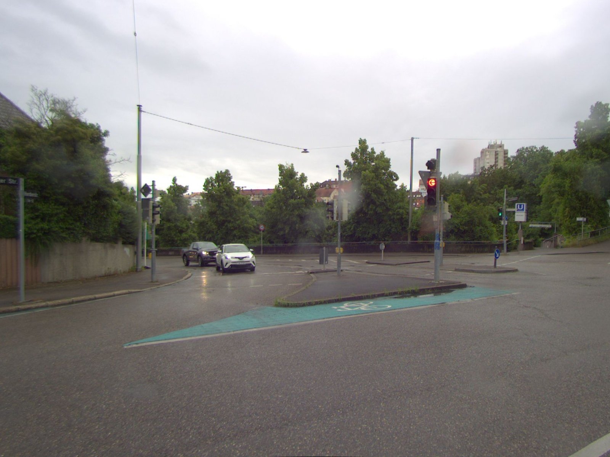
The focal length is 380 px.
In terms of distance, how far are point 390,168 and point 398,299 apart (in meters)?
27.3

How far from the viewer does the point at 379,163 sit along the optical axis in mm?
33199

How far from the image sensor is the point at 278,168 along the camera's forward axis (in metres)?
41.3

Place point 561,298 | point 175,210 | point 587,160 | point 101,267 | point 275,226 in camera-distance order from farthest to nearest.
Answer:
point 175,210, point 275,226, point 587,160, point 101,267, point 561,298

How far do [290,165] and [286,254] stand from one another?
11896 millimetres

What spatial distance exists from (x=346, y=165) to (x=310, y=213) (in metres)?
6.79

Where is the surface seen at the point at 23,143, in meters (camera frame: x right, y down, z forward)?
(-8.72, -2.53, 12.03)

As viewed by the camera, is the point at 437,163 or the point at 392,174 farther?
the point at 392,174

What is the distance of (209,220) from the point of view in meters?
44.6

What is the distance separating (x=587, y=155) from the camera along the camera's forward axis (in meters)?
32.5

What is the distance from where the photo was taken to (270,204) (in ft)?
131

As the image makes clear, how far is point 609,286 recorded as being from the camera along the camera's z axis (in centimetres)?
983

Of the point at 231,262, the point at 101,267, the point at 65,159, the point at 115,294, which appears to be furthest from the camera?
the point at 231,262

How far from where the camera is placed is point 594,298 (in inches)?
330

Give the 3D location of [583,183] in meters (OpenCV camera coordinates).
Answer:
(23.45, -3.67, 30.73)

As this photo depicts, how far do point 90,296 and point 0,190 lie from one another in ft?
44.1

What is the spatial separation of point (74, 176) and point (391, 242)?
24.0 metres

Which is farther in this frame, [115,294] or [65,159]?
[65,159]

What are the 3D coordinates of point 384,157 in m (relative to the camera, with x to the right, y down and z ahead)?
(7.52, -6.44, 35.35)

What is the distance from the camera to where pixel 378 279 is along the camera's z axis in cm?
1194

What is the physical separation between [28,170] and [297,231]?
28.2m

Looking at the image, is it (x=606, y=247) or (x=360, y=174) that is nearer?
(x=606, y=247)

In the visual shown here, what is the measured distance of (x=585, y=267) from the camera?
14369 mm
